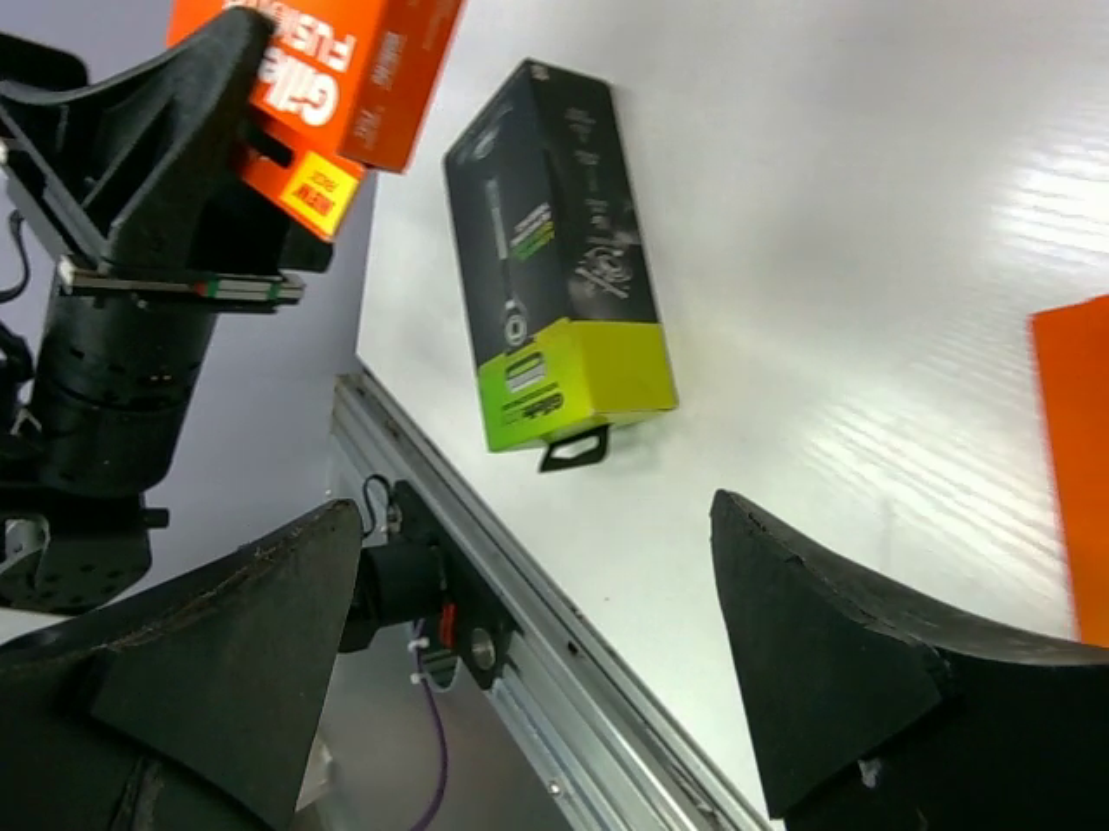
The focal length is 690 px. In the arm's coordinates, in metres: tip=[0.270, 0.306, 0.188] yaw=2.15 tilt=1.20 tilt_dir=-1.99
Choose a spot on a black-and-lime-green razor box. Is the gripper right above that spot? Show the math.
Black-and-lime-green razor box: at (567, 341)
Where the gripper would land: (915, 476)
Error right in the image ≈ -0.126 m
Error up in the image ≈ 0.060 m
Image right, in the arm's axes = (cos(yaw), sin(yaw)) = (cos(2.15), sin(2.15)) = (-0.547, 0.837)
Image up, in the arm's axes = (-sin(yaw), cos(yaw)) = (-0.837, -0.547)
Move = error right × image right + error up × image up = -0.126 × (-0.547, 0.837) + 0.060 × (-0.837, -0.547) = (0.019, -0.138) m
New position = tip + move = (0.270, 0.306) + (0.019, -0.138) = (0.289, 0.168) m
Length of the move = √(0.019² + (-0.138)²) = 0.139 m
Lined up (within 0.02 m)? 0.139 ≥ 0.02, so no
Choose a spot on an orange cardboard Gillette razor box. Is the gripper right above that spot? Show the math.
Orange cardboard Gillette razor box: at (349, 70)
Where the gripper would land: (915, 476)
Error right in the image ≈ -0.041 m
Error up in the image ≈ 0.109 m
Image right, in the arm's axes = (cos(yaw), sin(yaw)) = (cos(2.15), sin(2.15)) = (-0.547, 0.837)
Image up, in the arm's axes = (-sin(yaw), cos(yaw)) = (-0.837, -0.547)
Move = error right × image right + error up × image up = -0.041 × (-0.547, 0.837) + 0.109 × (-0.837, -0.547) = (-0.069, -0.094) m
New position = tip + move = (0.270, 0.306) + (-0.069, -0.094) = (0.201, 0.212) m
Length of the move = √((-0.069)² + (-0.094)²) = 0.117 m
Lined up (within 0.02 m)? 0.117 ≥ 0.02, so no
